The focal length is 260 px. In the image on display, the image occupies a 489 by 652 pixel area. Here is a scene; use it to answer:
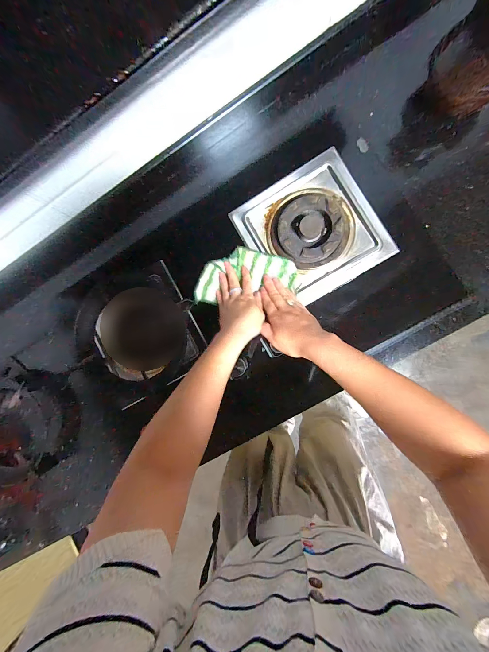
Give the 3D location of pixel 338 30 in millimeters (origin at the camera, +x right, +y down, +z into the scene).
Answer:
(164, -518, 455)

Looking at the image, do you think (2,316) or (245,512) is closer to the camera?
(245,512)

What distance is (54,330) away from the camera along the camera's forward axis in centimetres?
62.5

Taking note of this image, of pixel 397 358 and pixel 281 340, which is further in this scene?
pixel 397 358

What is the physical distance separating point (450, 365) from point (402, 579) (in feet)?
4.01

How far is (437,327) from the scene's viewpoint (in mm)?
473

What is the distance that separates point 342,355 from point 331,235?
0.23 metres

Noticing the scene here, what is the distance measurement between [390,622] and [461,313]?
0.47 m

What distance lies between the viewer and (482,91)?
0.41 m

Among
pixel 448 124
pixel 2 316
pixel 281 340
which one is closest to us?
pixel 281 340

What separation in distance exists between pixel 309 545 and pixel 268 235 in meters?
0.48

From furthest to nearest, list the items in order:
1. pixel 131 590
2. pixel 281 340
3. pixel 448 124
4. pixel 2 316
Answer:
pixel 2 316 > pixel 448 124 > pixel 281 340 > pixel 131 590

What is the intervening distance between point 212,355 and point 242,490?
37.8 cm

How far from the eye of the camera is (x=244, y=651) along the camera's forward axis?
17.6 cm

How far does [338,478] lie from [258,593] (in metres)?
0.41

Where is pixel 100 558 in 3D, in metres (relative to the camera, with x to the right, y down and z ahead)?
(-0.112, 0.181, 0.202)

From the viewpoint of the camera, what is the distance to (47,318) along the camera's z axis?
0.61m

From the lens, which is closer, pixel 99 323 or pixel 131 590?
pixel 131 590

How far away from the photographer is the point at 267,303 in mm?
471

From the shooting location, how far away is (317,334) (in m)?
0.38

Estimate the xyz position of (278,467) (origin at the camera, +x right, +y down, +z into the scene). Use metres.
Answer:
(0.078, 0.328, 0.599)

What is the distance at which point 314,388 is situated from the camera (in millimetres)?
539

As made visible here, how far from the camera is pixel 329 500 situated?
1.633ft
